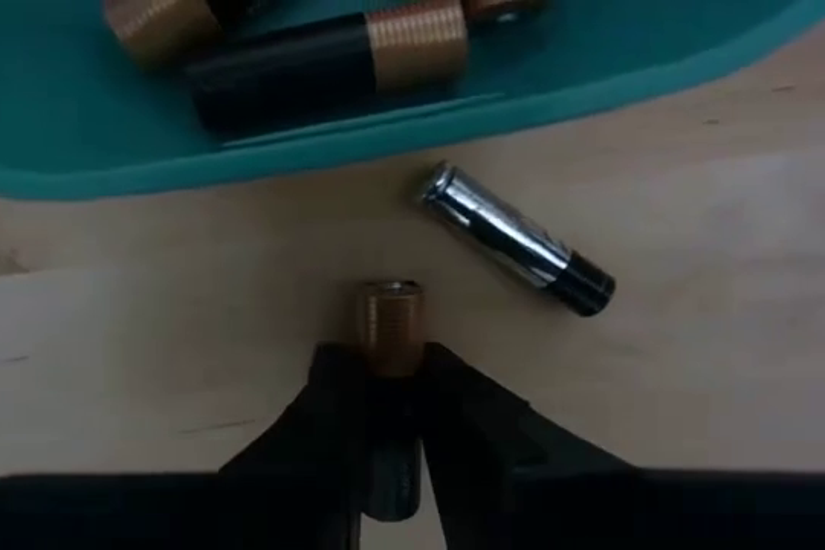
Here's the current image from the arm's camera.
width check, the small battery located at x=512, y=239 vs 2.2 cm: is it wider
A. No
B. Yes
A.

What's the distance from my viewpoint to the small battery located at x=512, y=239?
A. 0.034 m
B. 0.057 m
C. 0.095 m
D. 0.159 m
C.

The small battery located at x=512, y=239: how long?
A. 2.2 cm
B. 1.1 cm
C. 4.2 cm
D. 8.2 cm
C.

